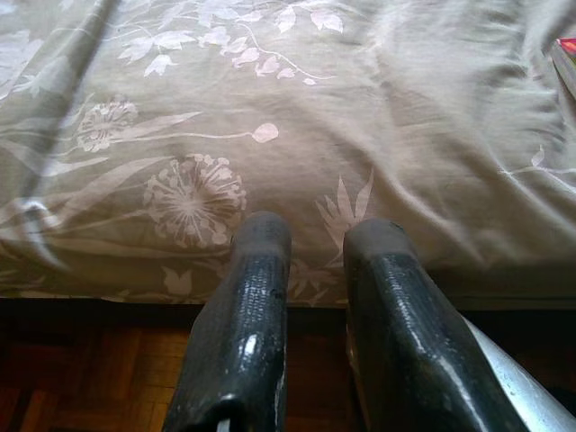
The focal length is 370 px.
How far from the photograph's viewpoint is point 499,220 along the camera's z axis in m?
0.277

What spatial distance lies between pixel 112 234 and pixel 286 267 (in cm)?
27.7

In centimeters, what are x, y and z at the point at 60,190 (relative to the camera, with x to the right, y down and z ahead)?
(-19.6, -2.5, 31.2)

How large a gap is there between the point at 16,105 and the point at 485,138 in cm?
41.9

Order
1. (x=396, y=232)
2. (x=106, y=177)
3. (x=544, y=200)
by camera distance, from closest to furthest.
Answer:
(x=396, y=232)
(x=544, y=200)
(x=106, y=177)

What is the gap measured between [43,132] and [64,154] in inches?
1.25

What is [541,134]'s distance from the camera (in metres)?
0.290

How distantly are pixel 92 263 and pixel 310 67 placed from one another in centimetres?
26.9

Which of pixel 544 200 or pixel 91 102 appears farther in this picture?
pixel 91 102

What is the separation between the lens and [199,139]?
12.37 inches

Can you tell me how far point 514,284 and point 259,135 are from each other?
0.248 meters

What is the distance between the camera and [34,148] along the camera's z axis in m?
0.323

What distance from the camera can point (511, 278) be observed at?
0.959ft

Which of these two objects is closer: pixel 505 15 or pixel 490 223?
pixel 490 223

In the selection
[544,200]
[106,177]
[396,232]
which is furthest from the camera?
[106,177]

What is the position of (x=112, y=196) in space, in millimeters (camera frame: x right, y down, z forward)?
(-149, -19, 307)

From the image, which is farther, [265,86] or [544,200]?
[265,86]

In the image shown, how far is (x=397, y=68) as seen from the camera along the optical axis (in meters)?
0.328

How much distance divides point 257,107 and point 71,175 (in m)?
0.173

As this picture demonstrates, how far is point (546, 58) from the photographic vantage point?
0.324 m

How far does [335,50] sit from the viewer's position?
345 millimetres

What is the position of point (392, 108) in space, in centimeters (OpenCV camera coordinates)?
(9.2, -9.5, 31.1)

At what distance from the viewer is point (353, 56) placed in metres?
0.341
